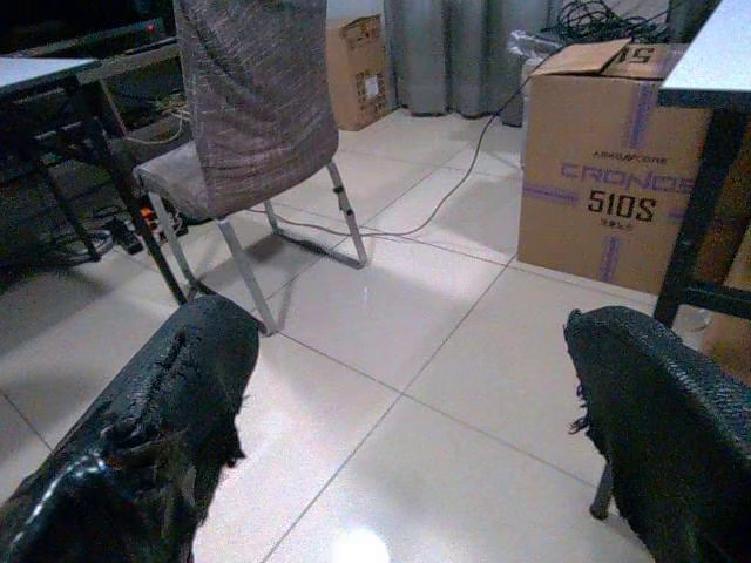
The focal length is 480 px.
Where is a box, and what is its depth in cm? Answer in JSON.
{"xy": [611, 164], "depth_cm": 106.6}
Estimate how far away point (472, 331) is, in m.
1.180
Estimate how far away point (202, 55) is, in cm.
86.7
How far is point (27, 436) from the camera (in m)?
1.132
